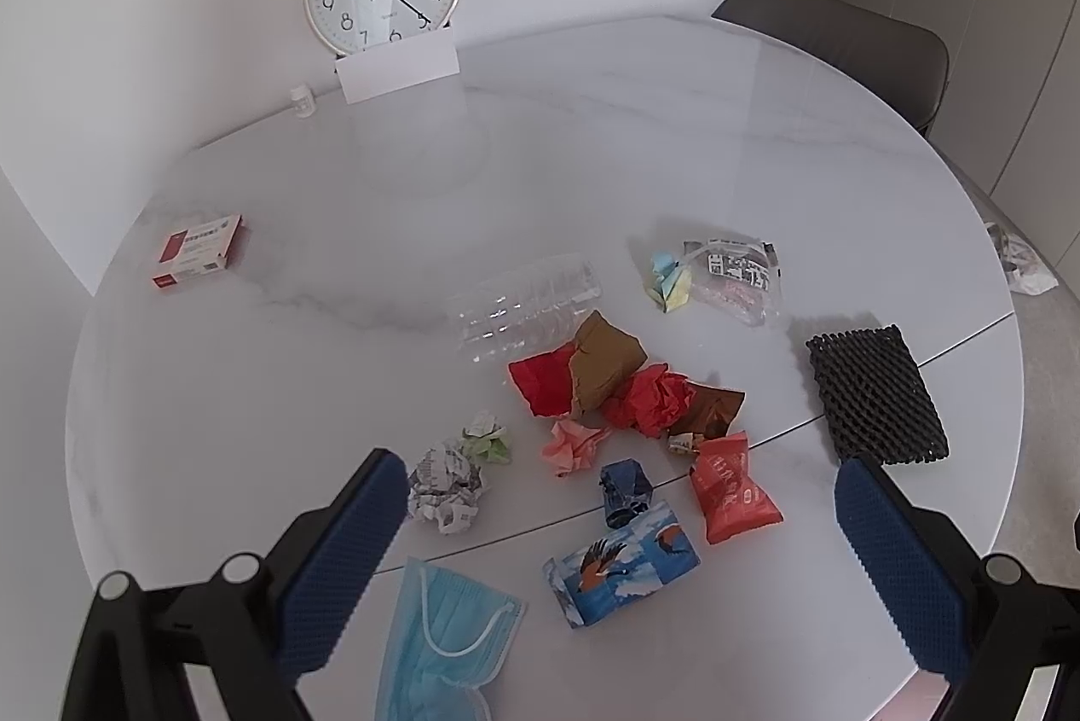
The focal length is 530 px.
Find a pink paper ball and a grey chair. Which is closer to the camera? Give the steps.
Pink paper ball: pixel (574, 445), depth ≈ 37.3 cm
Grey chair: pixel (843, 44), depth ≈ 80.1 cm
Compare the depths: 37.3 < 80.1
Answer: pink paper ball
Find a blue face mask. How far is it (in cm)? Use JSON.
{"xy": [442, 676], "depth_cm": 27.9}
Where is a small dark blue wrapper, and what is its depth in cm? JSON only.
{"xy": [626, 488], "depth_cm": 33.7}
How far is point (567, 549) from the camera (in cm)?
34.1
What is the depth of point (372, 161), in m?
0.615
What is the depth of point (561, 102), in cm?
67.9
